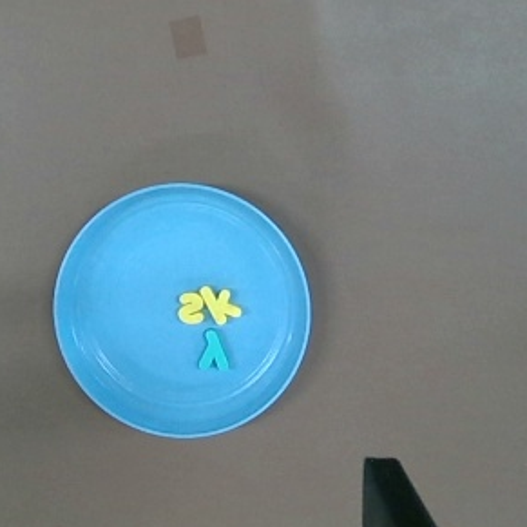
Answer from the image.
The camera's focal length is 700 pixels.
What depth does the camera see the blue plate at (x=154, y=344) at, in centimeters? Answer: 56.0 cm
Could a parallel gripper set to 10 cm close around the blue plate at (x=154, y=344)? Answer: No
